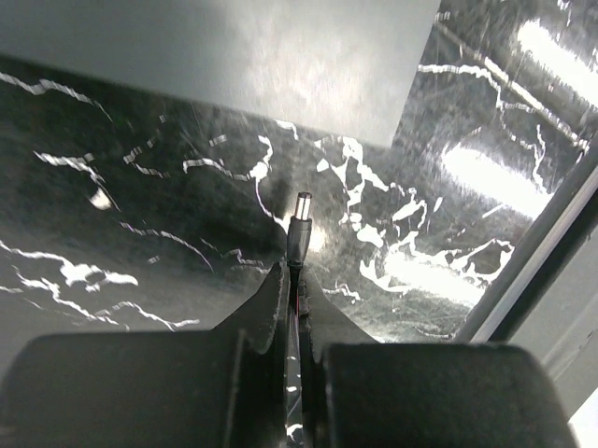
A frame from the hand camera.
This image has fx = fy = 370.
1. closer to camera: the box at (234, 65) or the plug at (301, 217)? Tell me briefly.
the box
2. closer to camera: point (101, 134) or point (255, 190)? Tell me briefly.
point (101, 134)
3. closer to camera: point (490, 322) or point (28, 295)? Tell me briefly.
point (28, 295)
